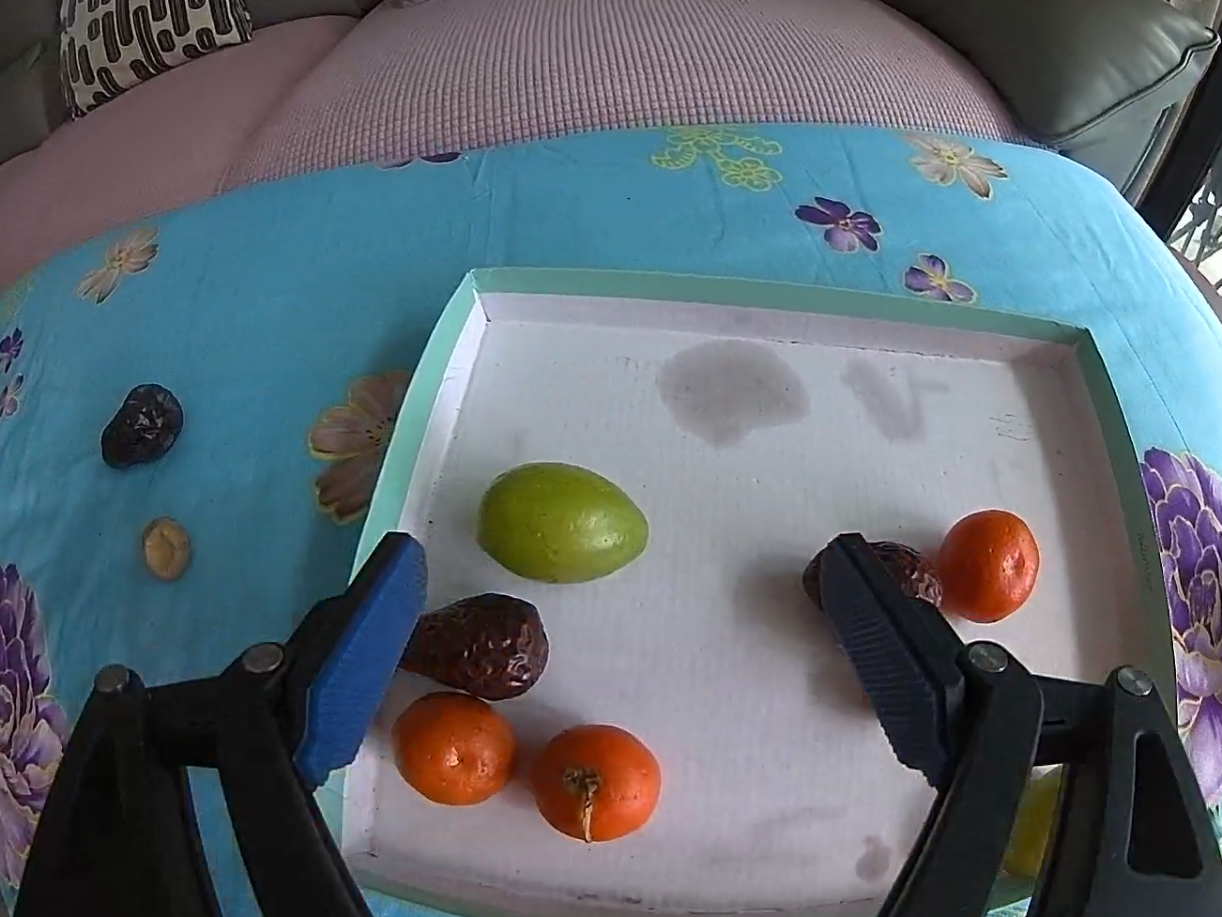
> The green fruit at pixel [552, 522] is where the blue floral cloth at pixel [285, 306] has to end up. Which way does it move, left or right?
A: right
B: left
A
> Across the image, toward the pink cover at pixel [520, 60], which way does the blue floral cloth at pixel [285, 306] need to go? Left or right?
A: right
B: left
A
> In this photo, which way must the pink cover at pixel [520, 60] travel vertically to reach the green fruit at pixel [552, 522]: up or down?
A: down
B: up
A
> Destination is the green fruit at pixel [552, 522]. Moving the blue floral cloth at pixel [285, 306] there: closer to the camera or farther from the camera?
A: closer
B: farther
A
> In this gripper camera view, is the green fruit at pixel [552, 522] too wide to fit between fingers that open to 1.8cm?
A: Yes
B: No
A
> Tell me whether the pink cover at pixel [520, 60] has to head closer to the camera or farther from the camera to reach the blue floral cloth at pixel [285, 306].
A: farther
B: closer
B
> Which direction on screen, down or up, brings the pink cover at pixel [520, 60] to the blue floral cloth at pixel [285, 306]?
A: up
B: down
B
